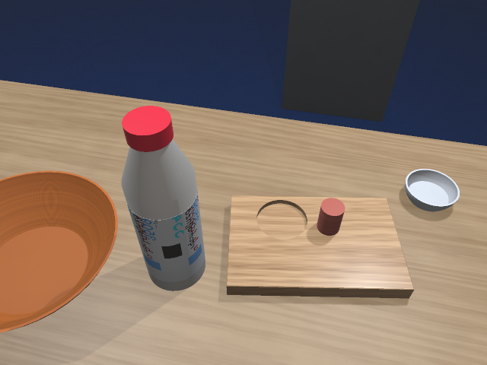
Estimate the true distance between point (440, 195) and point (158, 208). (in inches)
11.9
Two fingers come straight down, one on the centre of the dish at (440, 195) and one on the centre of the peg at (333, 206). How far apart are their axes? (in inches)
4.9
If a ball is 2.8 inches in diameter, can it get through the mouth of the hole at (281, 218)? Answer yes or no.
No.
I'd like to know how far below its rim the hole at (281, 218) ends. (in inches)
0.2
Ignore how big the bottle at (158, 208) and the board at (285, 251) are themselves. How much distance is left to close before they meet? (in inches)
0.8
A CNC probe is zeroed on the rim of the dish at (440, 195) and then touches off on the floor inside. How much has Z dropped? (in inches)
0.5
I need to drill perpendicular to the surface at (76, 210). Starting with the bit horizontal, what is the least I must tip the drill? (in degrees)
42
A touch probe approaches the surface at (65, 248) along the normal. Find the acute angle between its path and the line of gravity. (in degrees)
0
